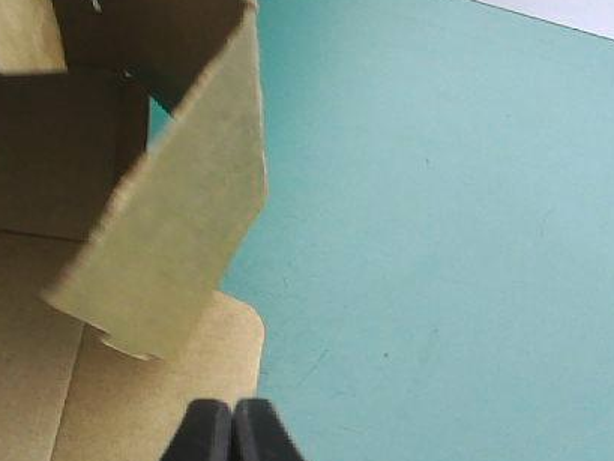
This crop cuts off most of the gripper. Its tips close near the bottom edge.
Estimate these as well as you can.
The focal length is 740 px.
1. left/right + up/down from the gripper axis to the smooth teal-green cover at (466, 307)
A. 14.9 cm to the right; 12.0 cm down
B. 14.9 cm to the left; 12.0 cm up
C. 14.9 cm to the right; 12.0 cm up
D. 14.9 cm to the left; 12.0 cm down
A
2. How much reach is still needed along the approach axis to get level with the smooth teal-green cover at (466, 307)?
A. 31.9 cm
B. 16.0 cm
A
